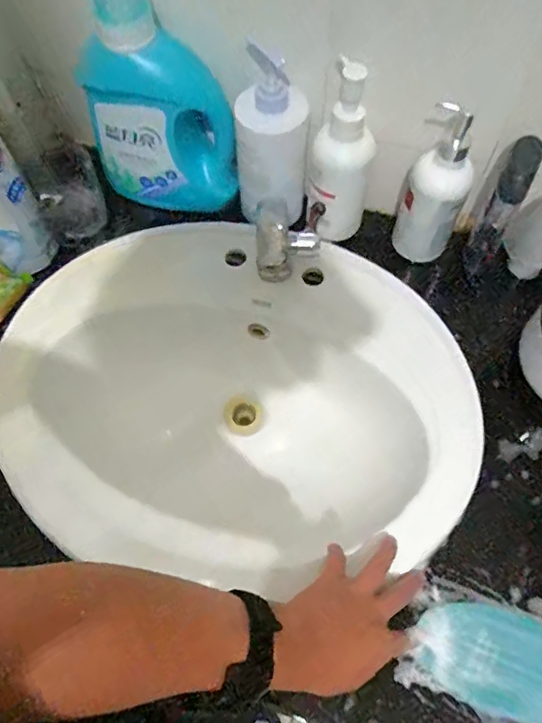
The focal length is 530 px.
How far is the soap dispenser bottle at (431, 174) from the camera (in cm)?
58.8
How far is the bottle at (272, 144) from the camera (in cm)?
59.7
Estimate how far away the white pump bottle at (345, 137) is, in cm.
60.5
